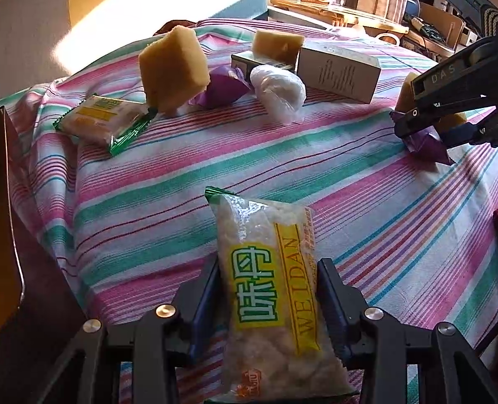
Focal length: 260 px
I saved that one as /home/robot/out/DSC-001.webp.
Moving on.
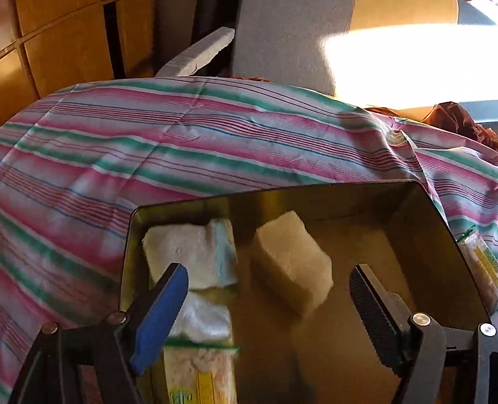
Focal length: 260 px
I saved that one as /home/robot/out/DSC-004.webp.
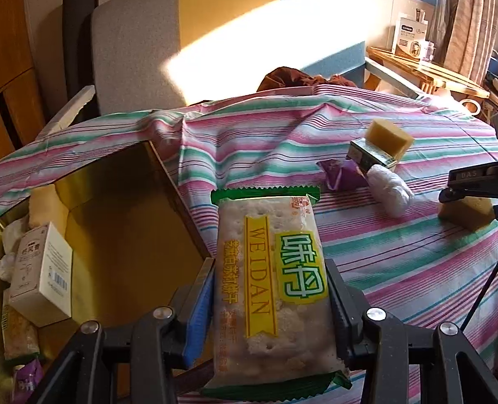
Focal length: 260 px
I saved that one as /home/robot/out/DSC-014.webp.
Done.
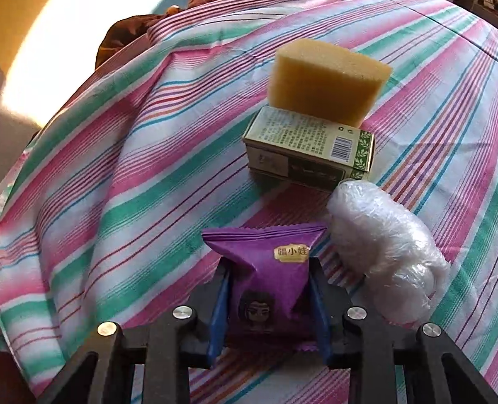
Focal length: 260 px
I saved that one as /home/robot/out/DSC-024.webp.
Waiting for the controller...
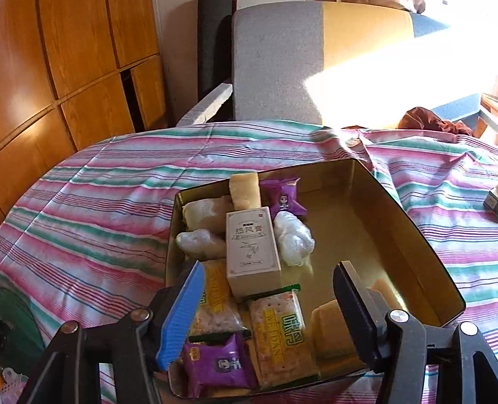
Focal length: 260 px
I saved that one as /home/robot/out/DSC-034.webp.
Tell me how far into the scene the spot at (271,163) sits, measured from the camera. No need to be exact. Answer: I'd say 472 millimetres.
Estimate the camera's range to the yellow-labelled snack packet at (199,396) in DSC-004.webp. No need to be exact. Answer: 129 millimetres, roughly.
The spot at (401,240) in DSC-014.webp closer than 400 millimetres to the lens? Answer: Yes.
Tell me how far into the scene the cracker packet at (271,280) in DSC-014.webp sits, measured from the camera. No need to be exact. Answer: Estimated at 99 millimetres.
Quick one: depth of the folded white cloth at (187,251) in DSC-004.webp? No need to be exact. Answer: 183 millimetres from the camera.
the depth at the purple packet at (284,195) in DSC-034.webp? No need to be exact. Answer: Depth: 346 millimetres.
